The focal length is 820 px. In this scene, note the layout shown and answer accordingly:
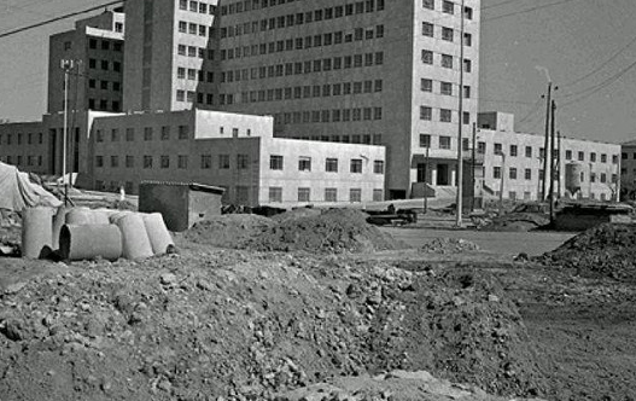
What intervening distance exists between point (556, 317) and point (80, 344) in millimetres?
8038

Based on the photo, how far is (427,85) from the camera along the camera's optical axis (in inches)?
3068

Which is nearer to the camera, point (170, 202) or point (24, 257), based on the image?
point (24, 257)

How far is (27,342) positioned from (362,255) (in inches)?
720

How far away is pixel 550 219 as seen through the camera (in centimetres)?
4338

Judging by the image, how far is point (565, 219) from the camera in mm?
42278

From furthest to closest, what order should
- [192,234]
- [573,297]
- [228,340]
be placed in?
1. [192,234]
2. [573,297]
3. [228,340]

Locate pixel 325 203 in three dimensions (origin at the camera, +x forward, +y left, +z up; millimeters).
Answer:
(67942, -608, -246)

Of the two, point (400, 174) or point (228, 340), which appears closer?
point (228, 340)

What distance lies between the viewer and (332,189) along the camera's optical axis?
70921 mm

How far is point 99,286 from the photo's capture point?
9.63 m

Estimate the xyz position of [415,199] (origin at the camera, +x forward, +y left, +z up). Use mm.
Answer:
(68050, -8135, 53)

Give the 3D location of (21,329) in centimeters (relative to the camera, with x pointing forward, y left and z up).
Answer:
(869, 312, -135)

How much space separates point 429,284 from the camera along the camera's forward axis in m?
10.7

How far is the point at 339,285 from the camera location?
10.6 metres

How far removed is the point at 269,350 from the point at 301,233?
18.3 m

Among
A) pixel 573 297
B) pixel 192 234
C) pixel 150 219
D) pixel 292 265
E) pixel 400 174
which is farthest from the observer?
pixel 400 174

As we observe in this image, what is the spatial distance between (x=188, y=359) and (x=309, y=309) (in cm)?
181

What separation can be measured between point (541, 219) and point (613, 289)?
101 feet

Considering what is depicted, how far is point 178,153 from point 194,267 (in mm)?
63363

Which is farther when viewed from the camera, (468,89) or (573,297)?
(468,89)

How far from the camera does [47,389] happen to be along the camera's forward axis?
8048 mm

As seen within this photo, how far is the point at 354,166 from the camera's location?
7312 centimetres
